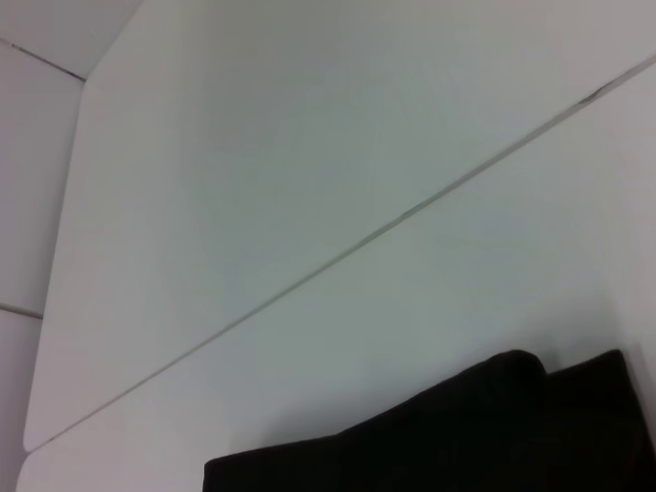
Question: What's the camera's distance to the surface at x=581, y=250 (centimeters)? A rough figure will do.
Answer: About 27 cm

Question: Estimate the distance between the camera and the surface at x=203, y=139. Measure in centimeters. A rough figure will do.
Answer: About 62 cm

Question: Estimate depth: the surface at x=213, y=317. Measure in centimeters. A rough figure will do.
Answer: About 49 cm

